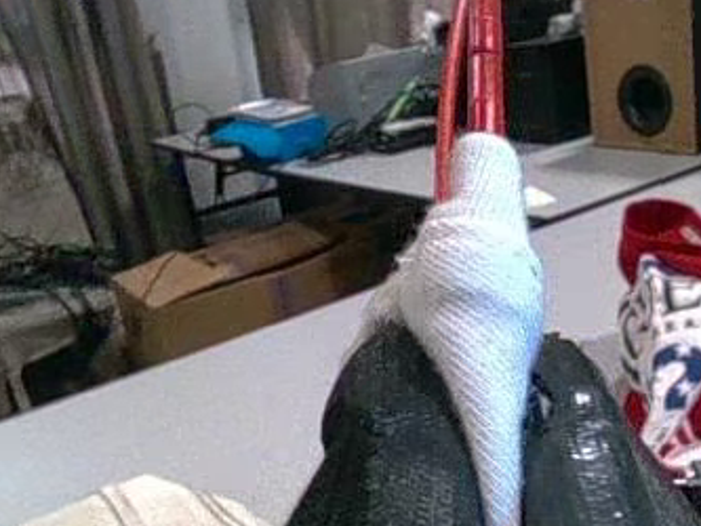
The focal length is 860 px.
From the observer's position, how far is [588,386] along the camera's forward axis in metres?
0.075

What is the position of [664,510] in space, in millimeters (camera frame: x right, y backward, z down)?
(24, -63, 19)

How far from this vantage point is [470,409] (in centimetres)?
6.8

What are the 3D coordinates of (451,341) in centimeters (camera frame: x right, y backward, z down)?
(0.8, -7.1, 0.7)

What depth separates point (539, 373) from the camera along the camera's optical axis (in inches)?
3.04

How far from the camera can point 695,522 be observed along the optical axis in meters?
0.065

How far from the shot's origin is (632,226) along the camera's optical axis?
2.078ft

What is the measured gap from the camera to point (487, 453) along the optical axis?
0.218 feet

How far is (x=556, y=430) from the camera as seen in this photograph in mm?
70

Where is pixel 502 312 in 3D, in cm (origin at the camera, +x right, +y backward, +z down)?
(1.3, -7.1, 0.4)

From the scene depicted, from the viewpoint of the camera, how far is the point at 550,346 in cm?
8.2

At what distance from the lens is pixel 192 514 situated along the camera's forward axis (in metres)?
0.456
